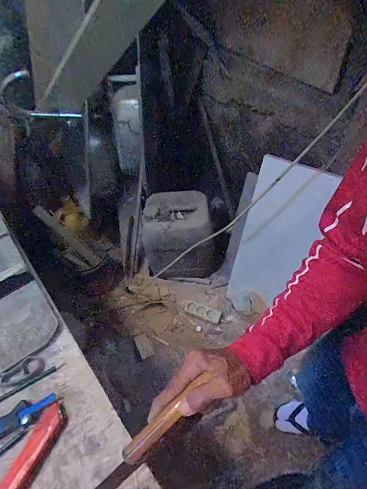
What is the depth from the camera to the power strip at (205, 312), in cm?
130.2
